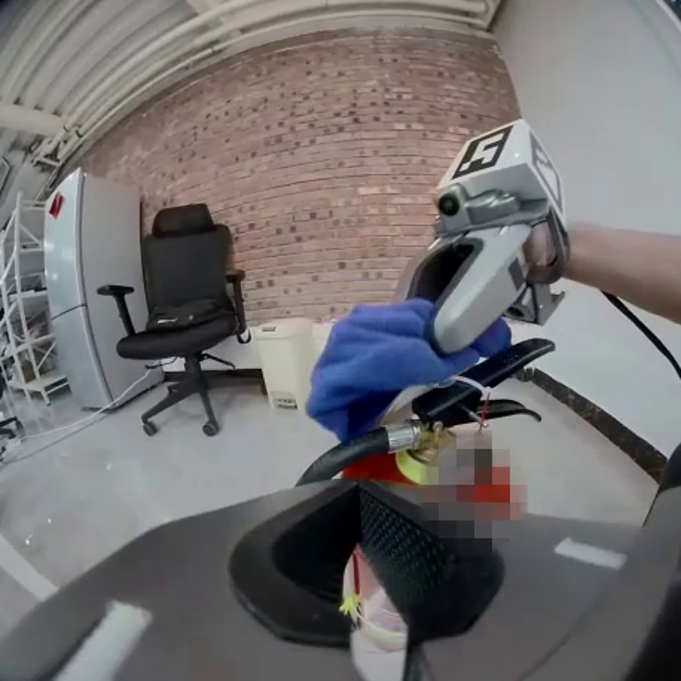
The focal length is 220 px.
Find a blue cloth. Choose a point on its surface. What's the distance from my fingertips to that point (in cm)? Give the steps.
Where the fingertips would meet: at (369, 474), depth ≈ 11.0 cm
Blue cloth: at (376, 351), depth ≈ 10.4 cm
Ahead = object depth − fingertip depth = 10.4 − 11.0 = -0.6 cm
Right of the fingertips ≈ 0.3 cm
Down from the fingertips ≈ -6.3 cm
Distance = √(ahead² + right² + down²) = √((-0.6)² + 0.3² + (-6.3)²) = 6.3 cm
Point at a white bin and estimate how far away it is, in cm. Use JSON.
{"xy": [284, 344], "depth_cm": 89.4}
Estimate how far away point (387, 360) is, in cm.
10.4
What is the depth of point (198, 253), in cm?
102.2
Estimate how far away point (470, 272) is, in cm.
11.6
